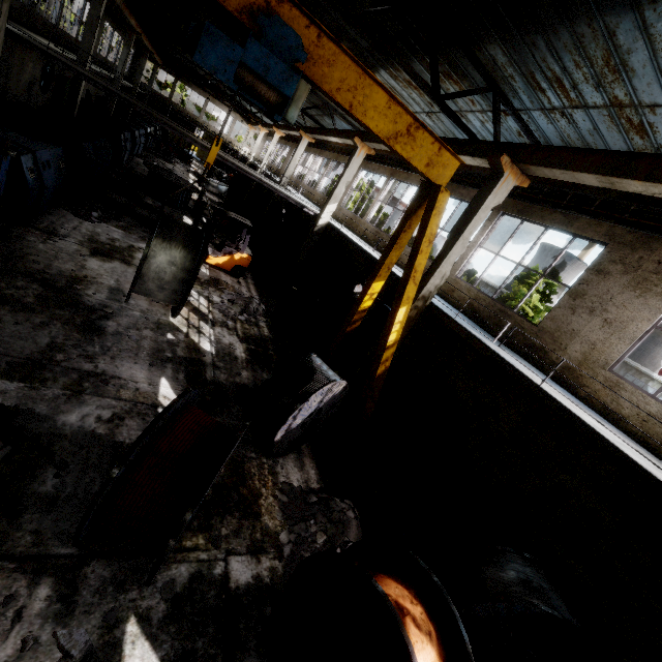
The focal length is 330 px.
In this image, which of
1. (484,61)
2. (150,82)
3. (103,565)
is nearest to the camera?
(103,565)

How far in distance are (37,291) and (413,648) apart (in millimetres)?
9209

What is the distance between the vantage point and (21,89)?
19.2 meters

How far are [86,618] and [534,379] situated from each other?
783 cm

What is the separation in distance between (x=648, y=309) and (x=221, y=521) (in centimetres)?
972

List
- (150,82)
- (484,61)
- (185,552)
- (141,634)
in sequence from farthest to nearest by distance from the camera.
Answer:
(150,82) → (484,61) → (185,552) → (141,634)

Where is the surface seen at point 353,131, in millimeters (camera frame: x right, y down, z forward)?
(1085, -9719, 16156)

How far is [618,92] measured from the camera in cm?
666

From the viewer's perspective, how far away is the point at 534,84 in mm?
7887

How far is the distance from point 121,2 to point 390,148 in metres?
24.4

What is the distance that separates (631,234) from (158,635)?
11790 millimetres

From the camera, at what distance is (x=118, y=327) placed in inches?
304

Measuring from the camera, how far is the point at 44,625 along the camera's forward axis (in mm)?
3320

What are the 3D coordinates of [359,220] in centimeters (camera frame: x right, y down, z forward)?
(166, -641, 1927)

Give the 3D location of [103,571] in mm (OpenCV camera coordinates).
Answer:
(-2682, 2841, 3910)

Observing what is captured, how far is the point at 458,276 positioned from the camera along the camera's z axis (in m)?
12.3

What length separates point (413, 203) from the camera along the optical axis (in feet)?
26.0

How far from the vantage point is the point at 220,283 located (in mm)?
13258

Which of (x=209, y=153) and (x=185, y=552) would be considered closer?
(x=185, y=552)

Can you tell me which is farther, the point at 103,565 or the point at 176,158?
the point at 176,158

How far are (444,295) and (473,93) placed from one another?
20.1ft

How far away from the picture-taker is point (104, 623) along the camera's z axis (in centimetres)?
356

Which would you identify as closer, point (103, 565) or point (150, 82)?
point (103, 565)
